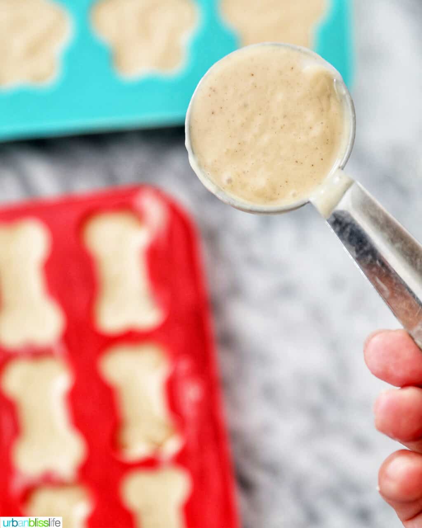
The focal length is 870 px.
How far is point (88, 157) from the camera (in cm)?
35.6
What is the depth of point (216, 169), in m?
0.240
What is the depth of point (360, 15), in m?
0.358
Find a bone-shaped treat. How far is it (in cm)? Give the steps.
Position in the image: (122, 273)
Endpoints: (112, 213), (130, 329)
Span in the image = sqrt((130 - 112)^2 + (329 - 213)^2) = 117 px
True span ≈ 4.6 cm
Depth = focal length * true span / span in the image = 870 * 4.6 / 117 = 34.2 cm
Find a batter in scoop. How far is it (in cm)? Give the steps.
Position in the image: (268, 125)
Endpoints: (242, 201), (291, 47)
Span in the image = sqrt((291 - 242)^2 + (201 - 47)^2) = 162 px
True span ≈ 4.4 cm
Depth = focal length * true span / span in the image = 870 * 4.4 / 162 = 23.6 cm
